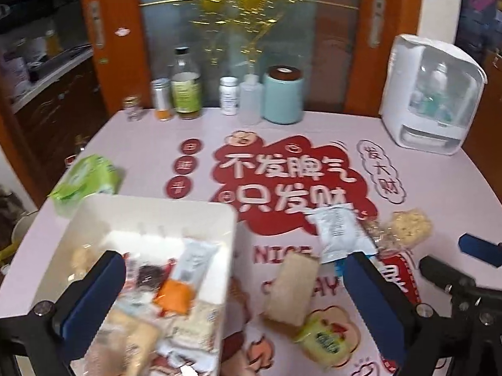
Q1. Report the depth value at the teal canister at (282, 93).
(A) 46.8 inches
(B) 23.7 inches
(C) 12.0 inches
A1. B

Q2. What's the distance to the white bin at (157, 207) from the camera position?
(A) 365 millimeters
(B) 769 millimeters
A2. A

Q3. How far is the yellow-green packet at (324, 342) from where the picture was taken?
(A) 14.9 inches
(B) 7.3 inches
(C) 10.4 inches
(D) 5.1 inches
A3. C

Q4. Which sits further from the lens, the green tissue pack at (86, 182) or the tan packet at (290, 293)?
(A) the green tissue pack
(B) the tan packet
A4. A

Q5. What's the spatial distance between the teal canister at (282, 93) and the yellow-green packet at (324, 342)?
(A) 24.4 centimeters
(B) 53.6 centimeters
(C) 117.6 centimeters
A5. B

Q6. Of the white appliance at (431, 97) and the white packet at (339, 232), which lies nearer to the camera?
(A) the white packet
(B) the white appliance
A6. A

